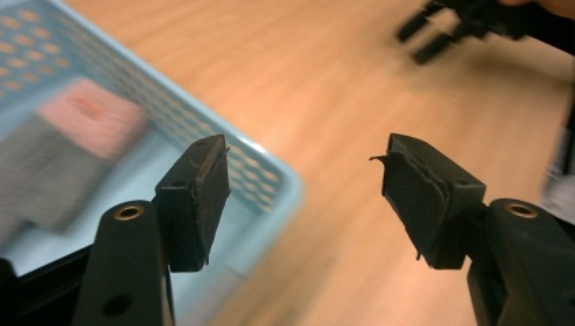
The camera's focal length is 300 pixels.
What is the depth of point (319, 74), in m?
0.354
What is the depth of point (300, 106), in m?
0.321
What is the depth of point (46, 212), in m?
0.218
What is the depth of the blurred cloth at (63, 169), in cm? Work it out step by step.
Physical size ≈ 7.9 cm
Opposite edges: (15, 129), (91, 193)
Size in pixels = sqrt((91 - 15)^2 + (193 - 129)^2) = 99 px
Distance from the camera = focal length * physical size / size in pixels = 300 * 7.9 / 99 = 23.9 cm
